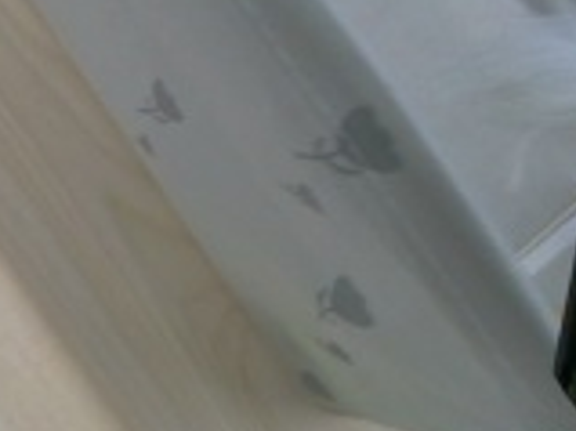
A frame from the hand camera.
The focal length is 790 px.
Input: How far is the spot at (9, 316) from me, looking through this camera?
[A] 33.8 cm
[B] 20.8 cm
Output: A
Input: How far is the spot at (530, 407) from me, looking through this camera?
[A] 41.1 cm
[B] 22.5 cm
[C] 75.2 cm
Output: B
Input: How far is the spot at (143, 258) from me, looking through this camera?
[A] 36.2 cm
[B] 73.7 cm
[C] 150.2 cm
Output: A
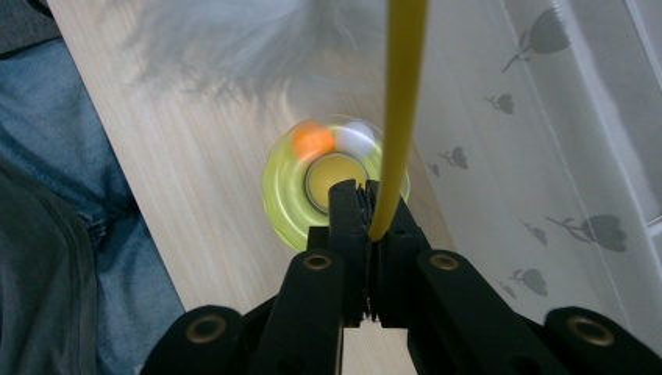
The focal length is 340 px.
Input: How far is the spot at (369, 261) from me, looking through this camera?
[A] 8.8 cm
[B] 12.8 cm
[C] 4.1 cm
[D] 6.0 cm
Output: A
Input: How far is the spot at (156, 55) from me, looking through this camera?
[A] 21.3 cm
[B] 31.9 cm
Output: B
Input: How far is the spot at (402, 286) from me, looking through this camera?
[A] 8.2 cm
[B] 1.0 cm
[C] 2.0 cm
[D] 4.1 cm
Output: A
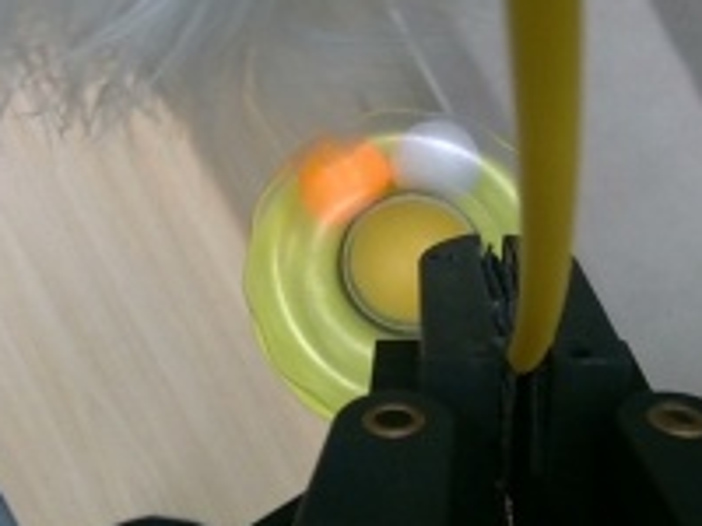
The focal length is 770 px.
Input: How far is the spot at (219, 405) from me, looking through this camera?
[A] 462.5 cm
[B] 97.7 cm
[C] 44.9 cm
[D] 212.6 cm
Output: C
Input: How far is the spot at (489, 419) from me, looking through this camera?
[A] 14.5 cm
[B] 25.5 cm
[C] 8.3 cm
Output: C
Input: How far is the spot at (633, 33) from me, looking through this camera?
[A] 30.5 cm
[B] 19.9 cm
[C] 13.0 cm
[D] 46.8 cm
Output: D
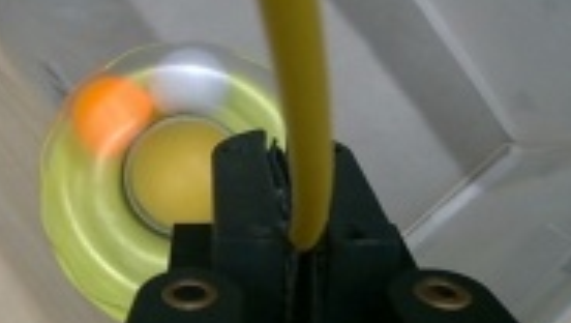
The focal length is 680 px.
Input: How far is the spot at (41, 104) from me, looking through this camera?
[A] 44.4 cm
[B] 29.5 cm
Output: A
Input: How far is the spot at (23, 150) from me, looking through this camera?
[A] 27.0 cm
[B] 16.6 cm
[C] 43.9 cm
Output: C
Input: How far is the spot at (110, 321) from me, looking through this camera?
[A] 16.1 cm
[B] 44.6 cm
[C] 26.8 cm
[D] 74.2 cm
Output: B
